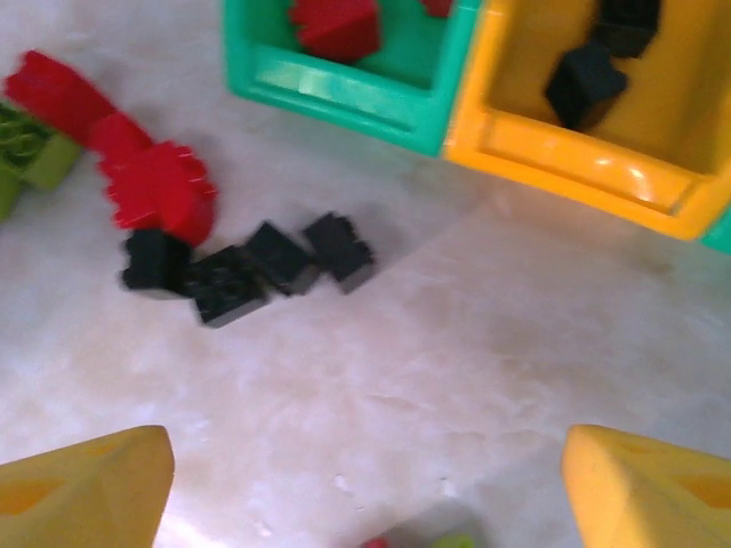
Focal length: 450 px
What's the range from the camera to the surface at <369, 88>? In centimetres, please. Approx. 21 centimetres.
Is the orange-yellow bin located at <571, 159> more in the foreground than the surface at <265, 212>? Yes.
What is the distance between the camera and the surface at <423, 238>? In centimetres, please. Approx. 24 centimetres.
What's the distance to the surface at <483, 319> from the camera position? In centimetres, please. Approx. 23 centimetres.
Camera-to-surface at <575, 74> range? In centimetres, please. Approx. 21 centimetres.
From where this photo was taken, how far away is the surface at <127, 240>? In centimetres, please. Approx. 22 centimetres.
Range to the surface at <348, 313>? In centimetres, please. Approx. 24 centimetres.
